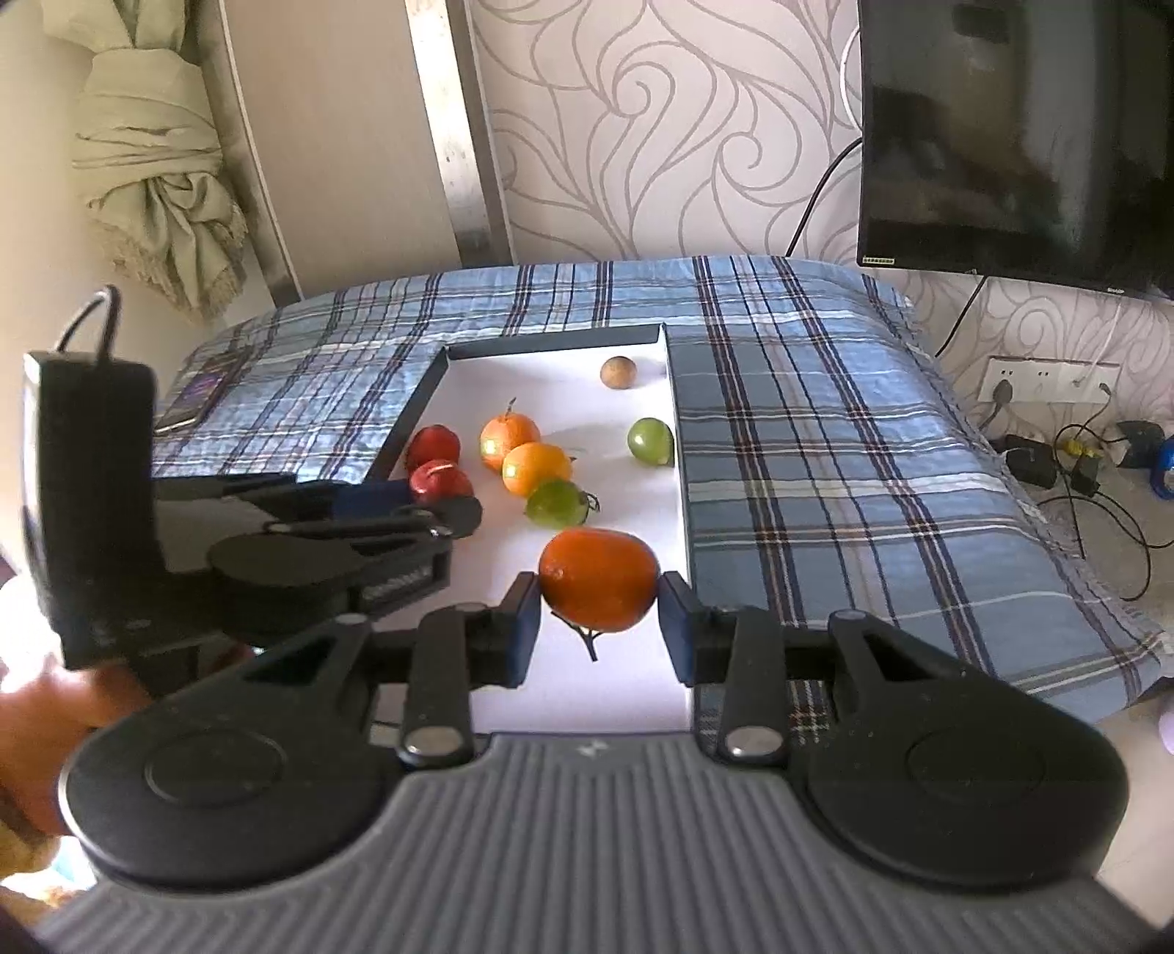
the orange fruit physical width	3.1 cm
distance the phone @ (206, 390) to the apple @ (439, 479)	46.7 cm
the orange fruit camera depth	14.0 cm
